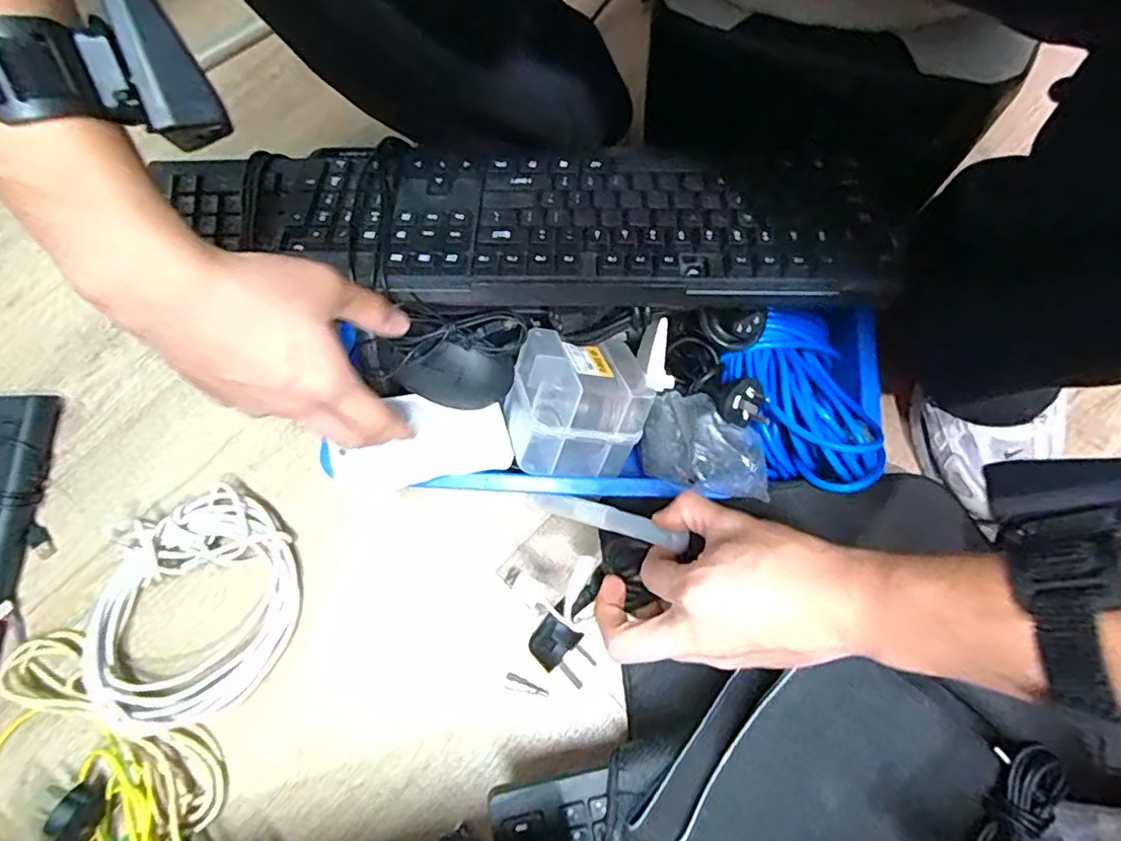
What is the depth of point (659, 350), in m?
0.471
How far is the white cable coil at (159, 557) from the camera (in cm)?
51.1
